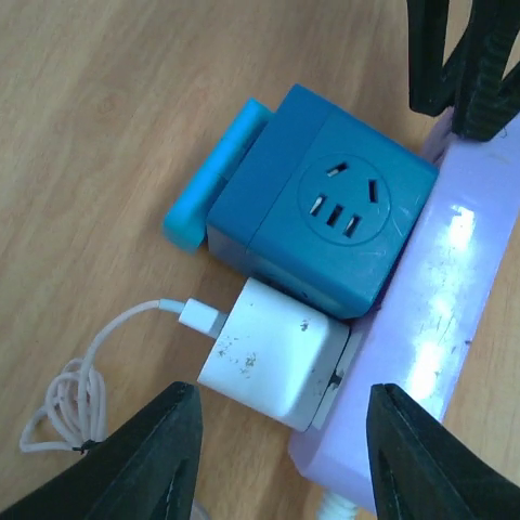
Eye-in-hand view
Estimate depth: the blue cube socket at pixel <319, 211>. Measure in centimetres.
13.5

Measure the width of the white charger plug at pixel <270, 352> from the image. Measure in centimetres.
4.0

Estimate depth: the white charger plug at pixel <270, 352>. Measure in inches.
5.7

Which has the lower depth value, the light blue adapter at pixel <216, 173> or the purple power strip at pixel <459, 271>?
purple power strip

